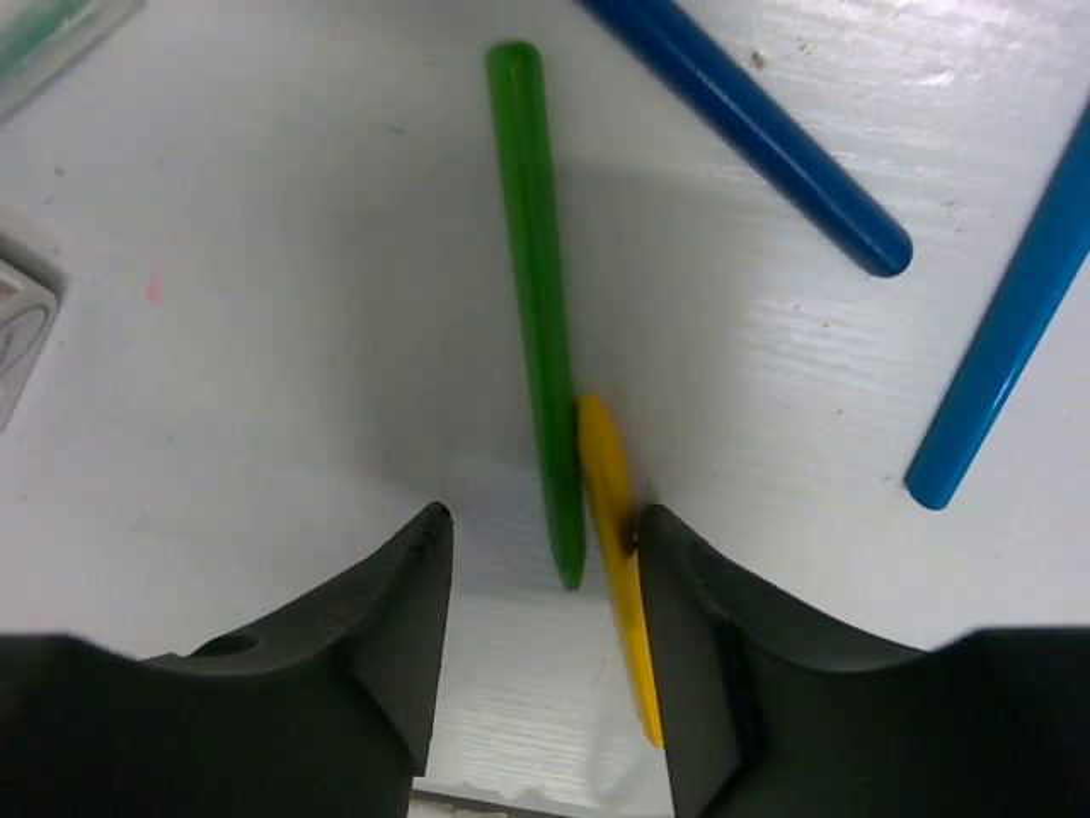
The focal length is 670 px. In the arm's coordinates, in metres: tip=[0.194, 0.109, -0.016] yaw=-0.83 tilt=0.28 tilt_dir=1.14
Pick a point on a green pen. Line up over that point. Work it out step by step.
Green pen: at (516, 86)
Spot straight below the gripper: (545, 514)
Error right in the image ≈ -0.002 m
Error up in the image ≈ 0.088 m
Image right, in the arm's axes = (cos(yaw), sin(yaw)) = (cos(-0.83), sin(-0.83)) = (0.675, -0.738)
Image up, in the arm's axes = (-sin(yaw), cos(yaw)) = (0.738, 0.675)
Move = error right · image right + error up · image up = -0.002 · (0.675, -0.738) + 0.088 · (0.738, 0.675) = (0.064, 0.061) m
Goal = tip + move = (0.194, 0.109) + (0.064, 0.061) = (0.258, 0.170) m
Distance to move = √(0.064² + 0.061²) = 0.088 m
Lined up to begin with (within 0.02 m)? 0.088 ≥ 0.02, so no
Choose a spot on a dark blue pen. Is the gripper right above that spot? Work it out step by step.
Dark blue pen: at (656, 29)
Spot straight below the gripper: (545, 514)
Error right in the image ≈ 0.018 m
Error up in the image ≈ 0.095 m
Image right, in the arm's axes = (cos(yaw), sin(yaw)) = (cos(-0.83), sin(-0.83)) = (0.675, -0.738)
Image up, in the arm's axes = (-sin(yaw), cos(yaw)) = (0.738, 0.675)
Move = error right · image right + error up · image up = 0.018 · (0.675, -0.738) + 0.095 · (0.738, 0.675) = (0.082, 0.051) m
Goal = tip + move = (0.194, 0.109) + (0.082, 0.051) = (0.276, 0.160) m
Distance to move = √(0.082² + 0.051²) = 0.097 m
Lined up (within 0.02 m)? 0.097 ≥ 0.02, so no
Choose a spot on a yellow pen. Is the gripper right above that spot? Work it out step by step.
Yellow pen: at (600, 442)
Spot straight below the gripper: (545, 514)
Error right in the image ≈ 0.012 m
Error up in the image ≈ 0.023 m
Image right, in the arm's axes = (cos(yaw), sin(yaw)) = (cos(-0.83), sin(-0.83)) = (0.675, -0.738)
Image up, in the arm's axes = (-sin(yaw), cos(yaw)) = (0.738, 0.675)
Move = error right · image right + error up · image up = 0.012 · (0.675, -0.738) + 0.023 · (0.738, 0.675) = (0.025, 0.007) m
Goal = tip + move = (0.194, 0.109) + (0.025, 0.007) = (0.219, 0.116) m
Distance to move = √(0.025² + 0.007²) = 0.026 m
Lined up (within 0.02 m)? 0.026 ≥ 0.02, so no
